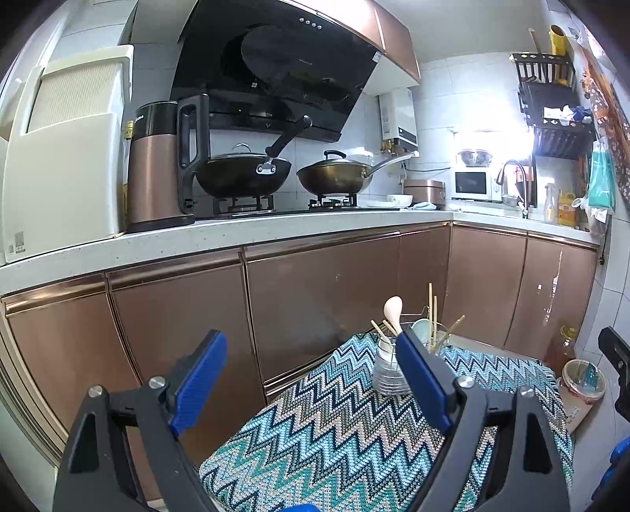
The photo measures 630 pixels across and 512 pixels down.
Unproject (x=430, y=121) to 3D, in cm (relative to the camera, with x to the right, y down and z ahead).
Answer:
(96.7, -116.9, 153.9)

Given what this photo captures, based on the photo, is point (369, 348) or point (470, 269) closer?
point (369, 348)

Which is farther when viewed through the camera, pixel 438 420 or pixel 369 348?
pixel 369 348

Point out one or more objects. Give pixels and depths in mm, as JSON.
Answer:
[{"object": "holder", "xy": [388, 366], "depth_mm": 403}, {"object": "white counter", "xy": [236, 232], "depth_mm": 418}]

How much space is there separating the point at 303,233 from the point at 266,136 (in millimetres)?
747

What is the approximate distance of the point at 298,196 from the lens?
1.179 metres

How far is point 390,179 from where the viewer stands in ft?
5.412

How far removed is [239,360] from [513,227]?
1.286 m

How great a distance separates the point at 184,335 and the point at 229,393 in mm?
183

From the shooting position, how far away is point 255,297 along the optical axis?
473 mm

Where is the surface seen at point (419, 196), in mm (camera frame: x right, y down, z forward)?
(752, -478, 1516)

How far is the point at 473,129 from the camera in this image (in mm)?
1299

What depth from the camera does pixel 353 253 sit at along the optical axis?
2.115 ft

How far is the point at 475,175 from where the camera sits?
1.369 m

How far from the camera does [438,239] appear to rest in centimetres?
105.4

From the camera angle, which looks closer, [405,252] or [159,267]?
[159,267]

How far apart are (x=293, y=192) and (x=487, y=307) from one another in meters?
1.211

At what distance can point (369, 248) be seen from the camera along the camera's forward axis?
68.7cm
